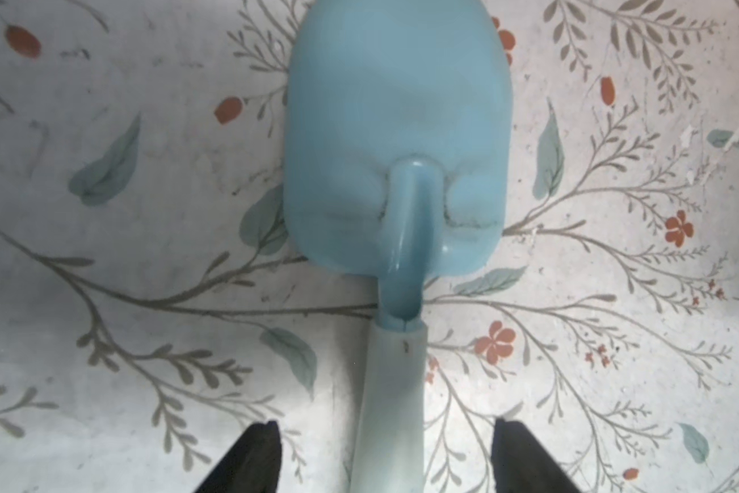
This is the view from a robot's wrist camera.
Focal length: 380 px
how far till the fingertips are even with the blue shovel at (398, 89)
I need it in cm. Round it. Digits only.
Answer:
5
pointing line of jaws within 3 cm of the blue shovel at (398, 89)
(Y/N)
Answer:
N
